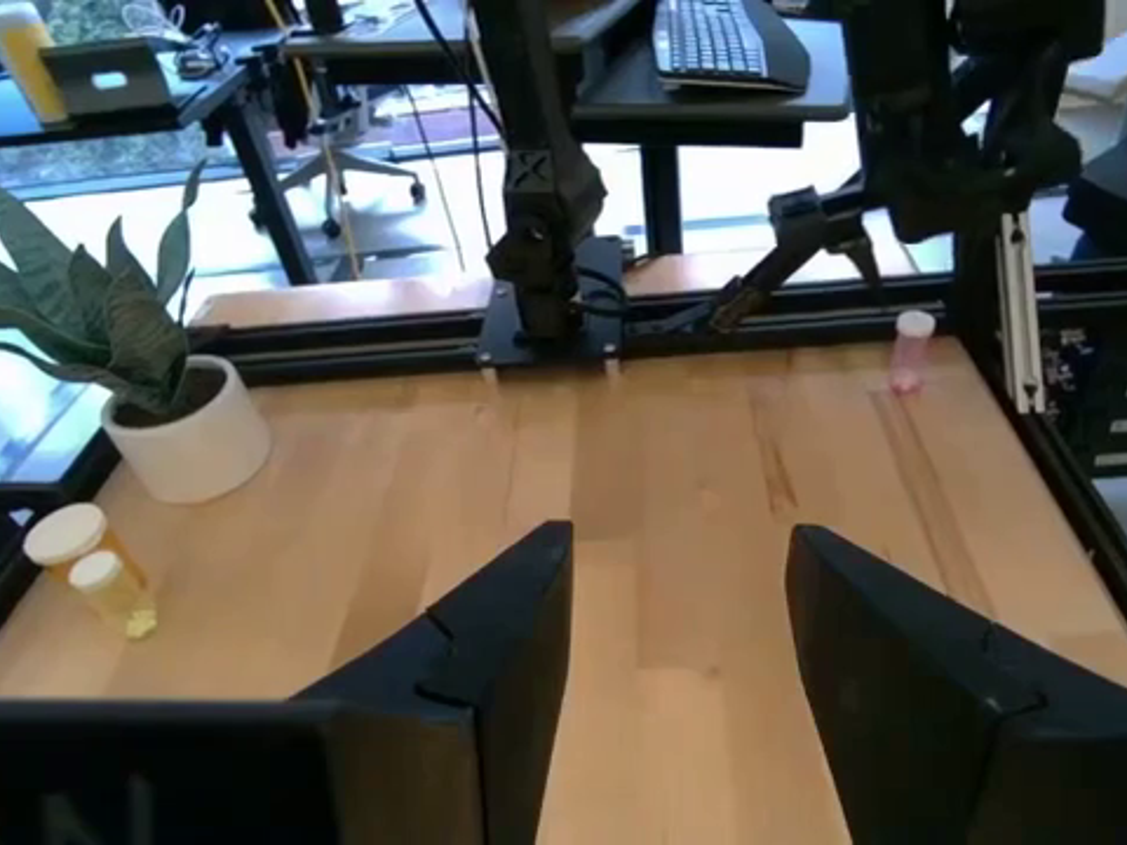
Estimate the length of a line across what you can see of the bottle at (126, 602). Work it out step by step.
Actual span ~ 6.6 cm
Edges: (82, 559), (154, 630)
Apparent span = sqrt((154 - 82)**2 + (630 - 559)**2) = 101 px
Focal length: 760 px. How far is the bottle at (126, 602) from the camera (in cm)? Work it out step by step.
Distance = focal length * actual span / apparent span = 760 * 6.6 / 101 = 49.7 cm
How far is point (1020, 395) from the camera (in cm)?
57.2
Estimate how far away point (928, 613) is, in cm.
7.6
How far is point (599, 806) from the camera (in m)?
0.387
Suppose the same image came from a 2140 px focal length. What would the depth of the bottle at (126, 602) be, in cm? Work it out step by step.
Distance = focal length * actual span / apparent span = 2140 * 6.6 / 101 = 139.8 cm
